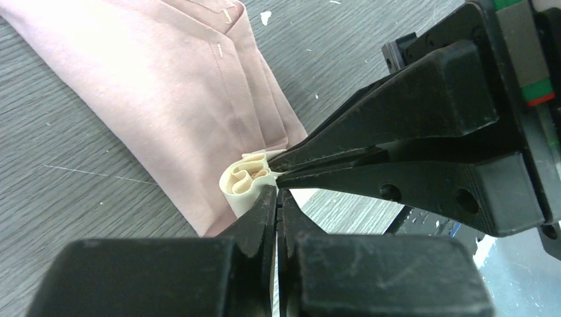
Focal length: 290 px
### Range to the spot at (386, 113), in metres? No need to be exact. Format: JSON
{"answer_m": 0.09}

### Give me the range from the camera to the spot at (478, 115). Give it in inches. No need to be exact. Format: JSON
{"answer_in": 3}

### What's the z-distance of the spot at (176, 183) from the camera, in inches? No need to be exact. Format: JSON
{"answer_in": 6}

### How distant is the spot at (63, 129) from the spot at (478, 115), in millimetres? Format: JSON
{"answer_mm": 163}

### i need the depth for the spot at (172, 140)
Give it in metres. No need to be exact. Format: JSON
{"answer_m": 0.15}

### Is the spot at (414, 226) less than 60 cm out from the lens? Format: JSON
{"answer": true}

